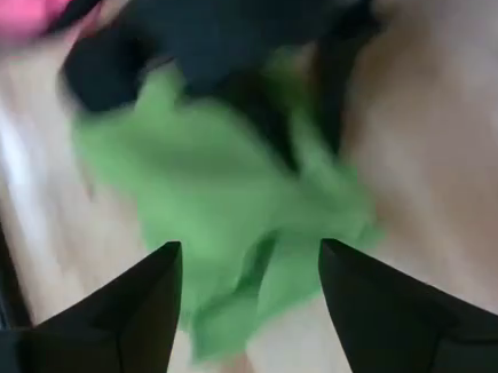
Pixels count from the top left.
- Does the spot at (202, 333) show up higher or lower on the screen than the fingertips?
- lower
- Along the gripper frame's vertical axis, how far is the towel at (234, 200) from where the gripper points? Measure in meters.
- 0.03 m down
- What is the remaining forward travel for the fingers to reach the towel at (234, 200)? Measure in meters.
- 0.12 m
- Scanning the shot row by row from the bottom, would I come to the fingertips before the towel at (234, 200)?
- yes
